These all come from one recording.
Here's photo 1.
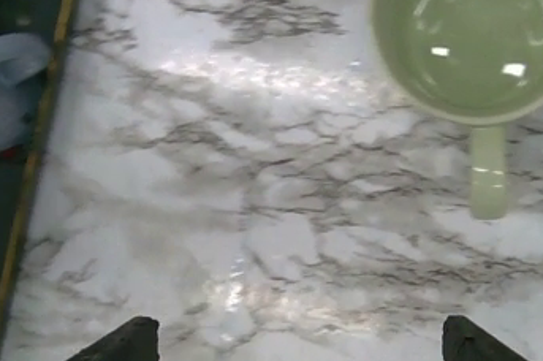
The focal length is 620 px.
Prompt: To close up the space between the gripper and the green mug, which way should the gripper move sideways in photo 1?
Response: right

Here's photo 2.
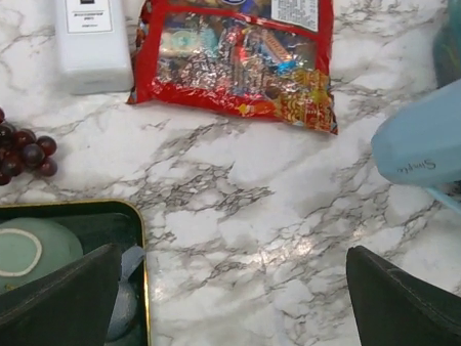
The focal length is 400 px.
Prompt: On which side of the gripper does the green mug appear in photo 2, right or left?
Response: left

